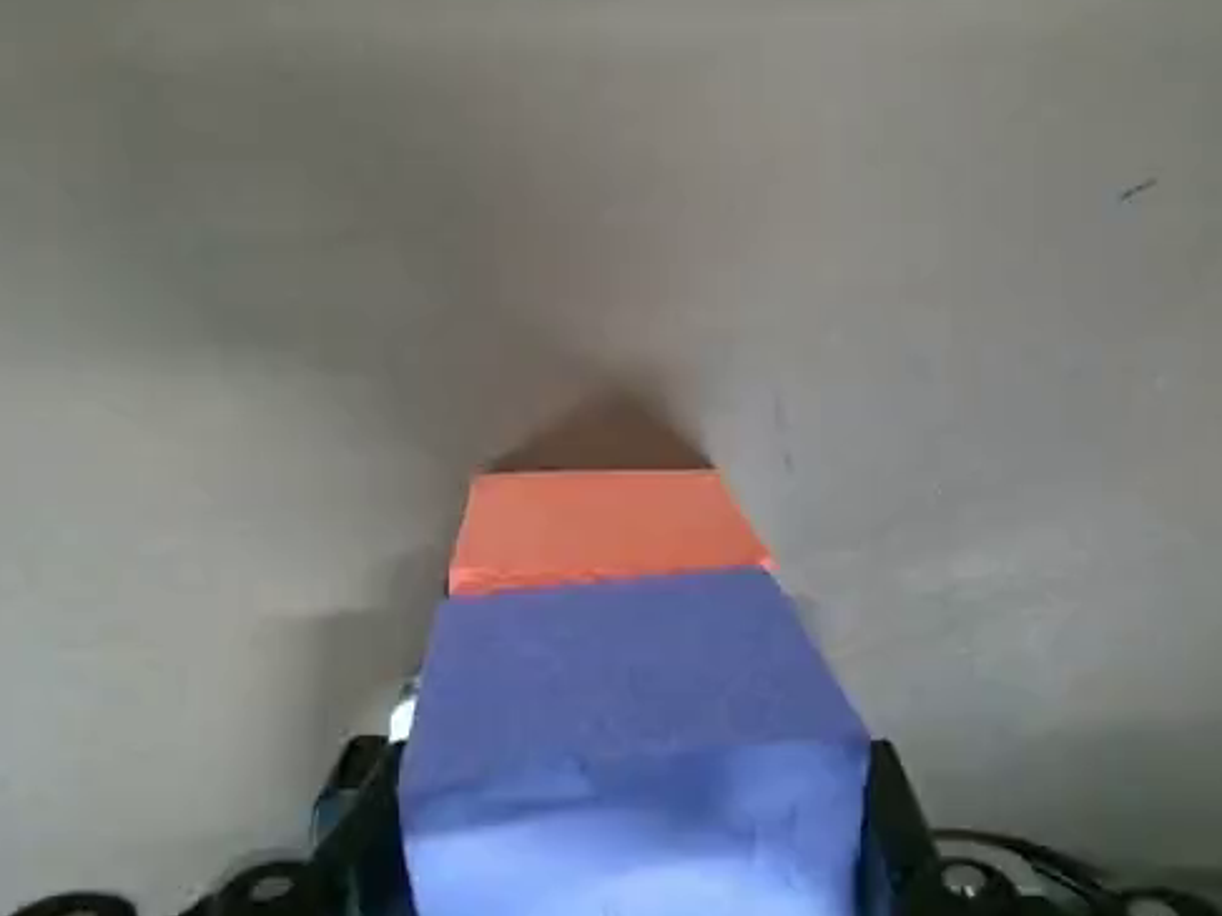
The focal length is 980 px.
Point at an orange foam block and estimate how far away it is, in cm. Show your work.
Location: (540, 525)
Endpoints: (460, 535), (738, 512)
Span in the image = sqrt((738 - 460)^2 + (535 - 512)^2) = 279 px
Actual span: about 5.7 cm
Distance = focal length * actual span / span in the image = 980 * 5.7 / 279 = 20.0 cm
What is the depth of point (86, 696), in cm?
23.4
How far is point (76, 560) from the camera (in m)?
0.227
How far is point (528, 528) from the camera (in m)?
0.193
